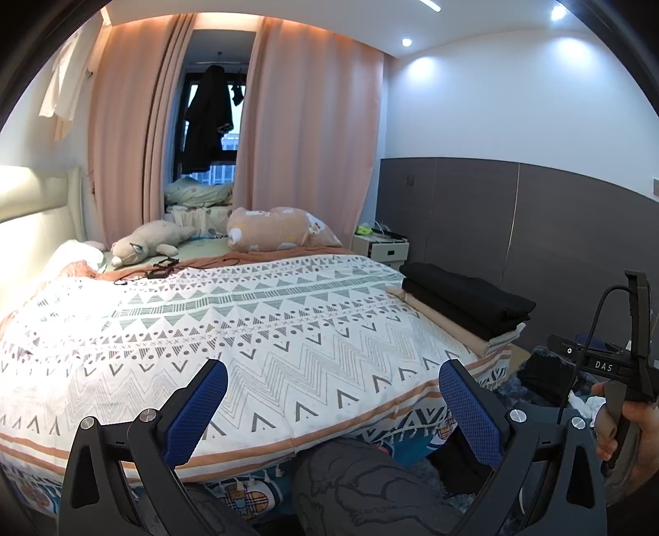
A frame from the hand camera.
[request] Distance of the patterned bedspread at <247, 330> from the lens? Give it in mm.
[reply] About 596 mm from the camera.
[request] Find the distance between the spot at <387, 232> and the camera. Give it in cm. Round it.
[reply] That's 213 cm.
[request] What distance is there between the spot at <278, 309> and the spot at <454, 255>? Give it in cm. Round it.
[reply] That's roughly 143 cm.
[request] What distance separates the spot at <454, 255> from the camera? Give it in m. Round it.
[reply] It's 1.67 m away.
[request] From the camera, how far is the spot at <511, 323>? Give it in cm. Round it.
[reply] Roughly 55 cm.
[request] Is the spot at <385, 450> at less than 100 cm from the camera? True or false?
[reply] True.
